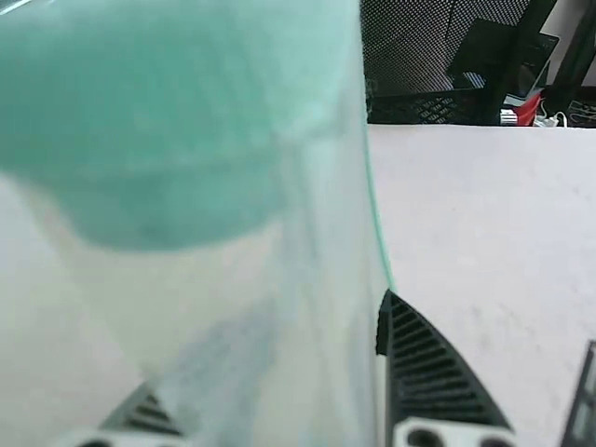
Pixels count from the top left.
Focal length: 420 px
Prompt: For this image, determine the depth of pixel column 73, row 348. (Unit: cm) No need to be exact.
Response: 19 cm.

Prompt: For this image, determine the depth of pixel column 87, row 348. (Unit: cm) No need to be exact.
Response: 19 cm.

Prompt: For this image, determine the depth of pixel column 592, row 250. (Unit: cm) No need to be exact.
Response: 27 cm.

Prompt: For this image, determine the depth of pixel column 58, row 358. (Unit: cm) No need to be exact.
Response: 19 cm.

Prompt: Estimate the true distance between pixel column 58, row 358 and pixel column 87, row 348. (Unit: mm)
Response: 18 mm.

